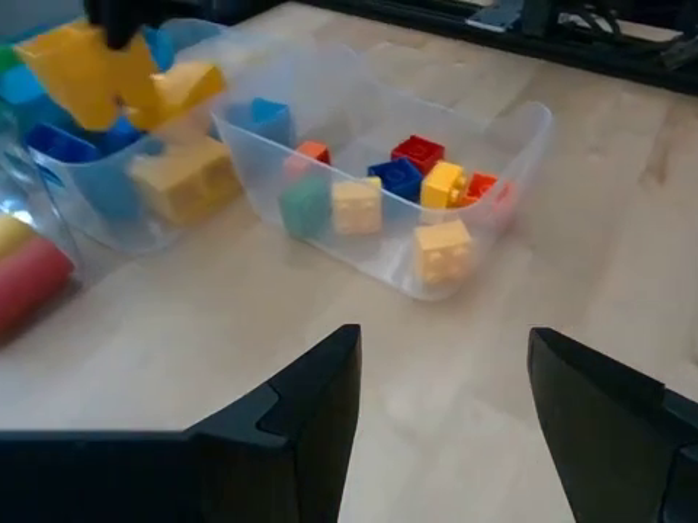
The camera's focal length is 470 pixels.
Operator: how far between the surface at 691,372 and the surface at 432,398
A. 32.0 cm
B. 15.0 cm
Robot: B
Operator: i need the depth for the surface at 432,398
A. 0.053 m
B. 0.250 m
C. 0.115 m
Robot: B
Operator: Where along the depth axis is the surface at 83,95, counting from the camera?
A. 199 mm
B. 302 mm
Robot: B
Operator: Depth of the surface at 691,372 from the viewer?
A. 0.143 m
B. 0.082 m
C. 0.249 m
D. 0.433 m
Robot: C
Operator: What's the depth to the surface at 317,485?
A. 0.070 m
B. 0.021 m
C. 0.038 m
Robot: A
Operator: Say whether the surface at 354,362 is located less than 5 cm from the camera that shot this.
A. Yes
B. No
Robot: B
